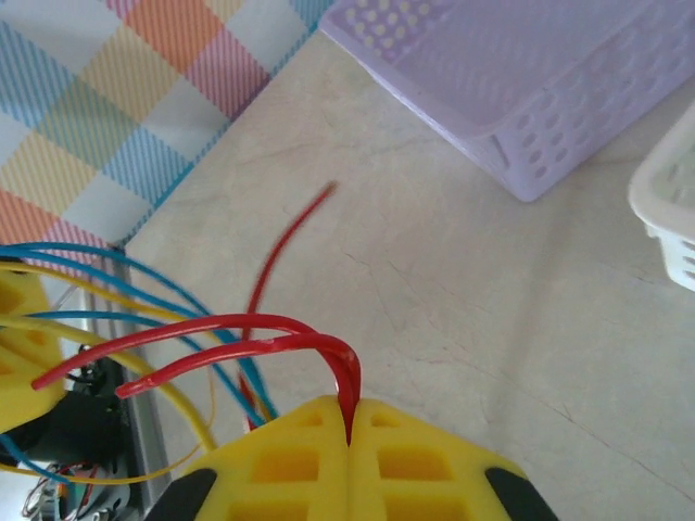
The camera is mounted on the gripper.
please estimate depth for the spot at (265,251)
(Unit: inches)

16.1 inches.

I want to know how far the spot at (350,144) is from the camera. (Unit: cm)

40.8 centimeters.

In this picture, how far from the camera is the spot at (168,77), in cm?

56.5 centimeters.

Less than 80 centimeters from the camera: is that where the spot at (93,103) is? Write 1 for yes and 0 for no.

1

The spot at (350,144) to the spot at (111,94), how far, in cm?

34.9 centimeters.

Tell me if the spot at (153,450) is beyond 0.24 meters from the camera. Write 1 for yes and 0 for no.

1

